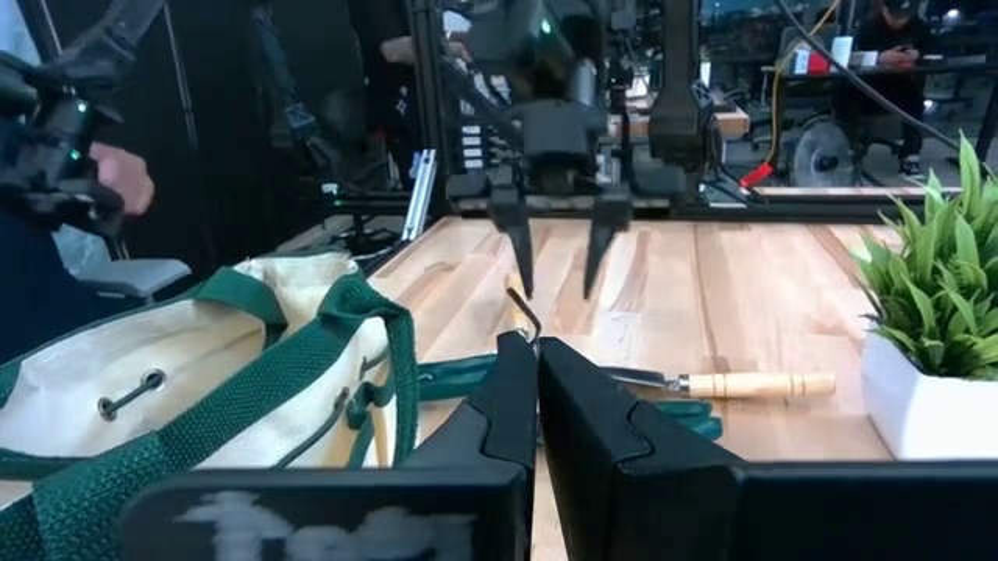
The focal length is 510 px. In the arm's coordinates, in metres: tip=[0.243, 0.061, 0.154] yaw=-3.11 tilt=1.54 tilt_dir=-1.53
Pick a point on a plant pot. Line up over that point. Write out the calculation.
Plant pot: pixel (933, 413)
Spot straight below the gripper: below the image
Error right in the image ~ 0.206 m
Error up in the image ~ 0.126 m
Image right, in the arm's axes = (cos(yaw), sin(yaw)) = (cos(-3.11), sin(-3.11)) = (-1.000, -0.032)
Image up, in the arm's axes = (-sin(yaw), cos(yaw)) = (0.032, -1.000)
Move = error right * image right + error up * image up = 0.206 * (-1.000, -0.032) + 0.126 * (0.032, -1.000) = (-0.202, -0.133) m
New position = tip + move = (0.243, 0.061) + (-0.202, -0.133) = (0.041, -0.072) m
Distance to move = sqrt((-0.202)**2 + (-0.133)**2) = 0.242 m
Lined up already (within 0.02 m)? 0.242 >= 0.02, so no
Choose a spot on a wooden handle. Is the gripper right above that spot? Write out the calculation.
Wooden handle: pixel (736, 384)
Spot straight below the gripper: below the image
Error right in the image ~ 0.140 m
Error up in the image ~ 0.205 m
Image right, in the arm's axes = (cos(yaw), sin(yaw)) = (cos(-3.11), sin(-3.11)) = (-1.000, -0.032)
Image up, in the arm's axes = (-sin(yaw), cos(yaw)) = (0.032, -1.000)
Move = error right * image right + error up * image up = 0.140 * (-1.000, -0.032) + 0.205 * (0.032, -1.000) = (-0.133, -0.209) m
New position = tip + move = (0.243, 0.061) + (-0.133, -0.209) = (0.110, -0.148) m
Distance to move = sqrt((-0.133)**2 + (-0.209)**2) = 0.248 m
Lined up (within 0.02 m)? 0.248 >= 0.02, so no
